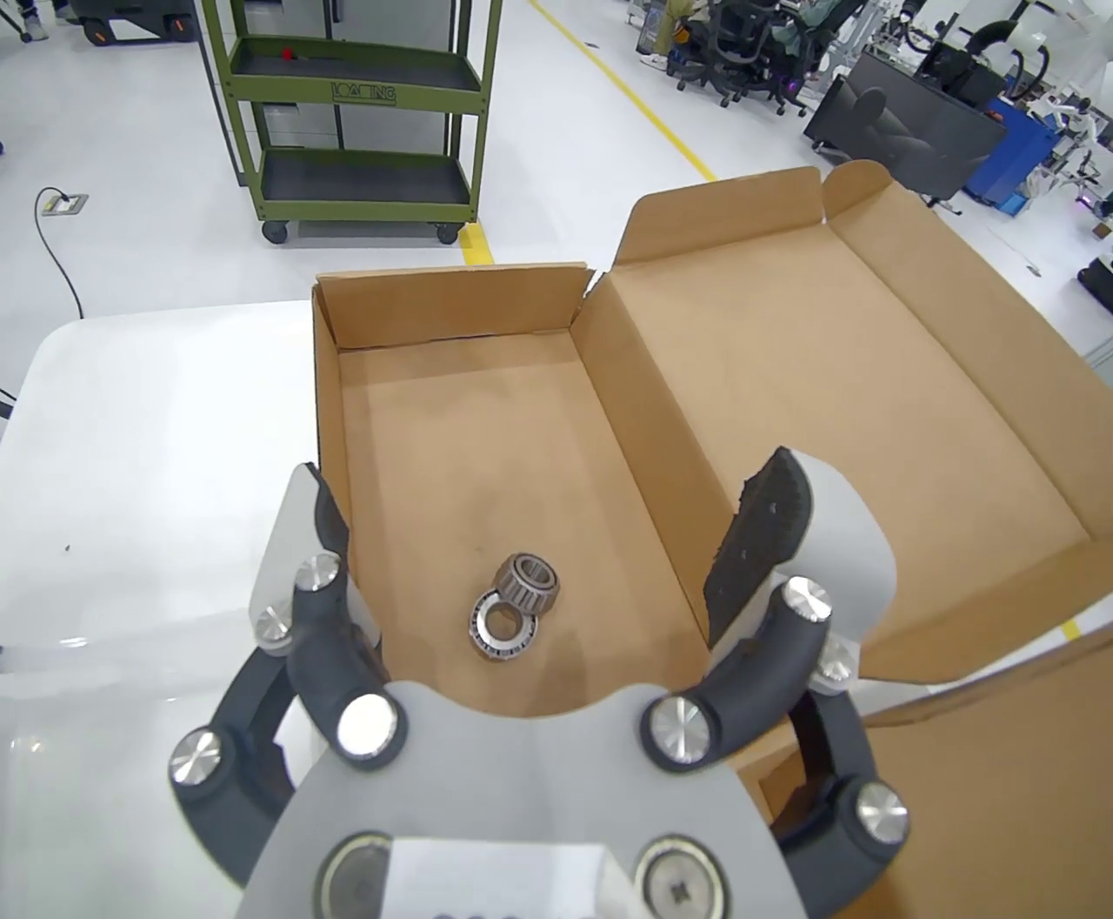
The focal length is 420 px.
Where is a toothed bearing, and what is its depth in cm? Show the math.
Location: (527, 582)
Opposite edges: (502, 565), (554, 602)
Size in the image = √((554 - 502)² + (602 - 565)²) = 64 px
Physical size ≈ 3.6 cm
Distance from the camera = focal length · physical size / size in the image = 420 · 3.6 / 64 = 23.6 cm
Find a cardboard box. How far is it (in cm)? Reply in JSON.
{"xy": [492, 412], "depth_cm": 32.2}
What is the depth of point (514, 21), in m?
3.053
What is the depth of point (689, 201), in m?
0.313
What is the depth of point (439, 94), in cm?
101.5
